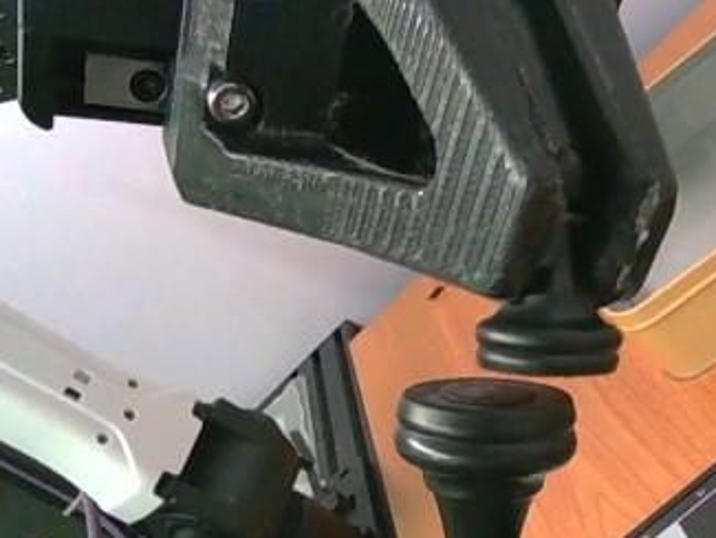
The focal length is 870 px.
What's farther from the viewpoint: pixel (x=291, y=298) or pixel (x=302, y=36)?
=> pixel (x=291, y=298)
Depth ordering question: pixel (x=82, y=73) in front of pixel (x=474, y=281) relative to the camera? True or false?
=> false
What's the depth of pixel (x=283, y=270) in this frame? Report lengths in cm.
=> 79.6 centimeters
Estimate the distance between the camera and pixel (x=190, y=155). Report lengths in cm.
=> 13.5 centimeters
Let me know the depth of pixel (x=662, y=122). Report lengths in cm.
=> 54.2 centimeters
How far is it from pixel (x=662, y=122) over to pixel (x=474, y=281)? Report lengths in cm.
=> 50.0 centimeters
How much is the distance from pixel (x=82, y=73) to pixel (x=291, y=298)? Report lengths in cm.
=> 66.1 centimeters
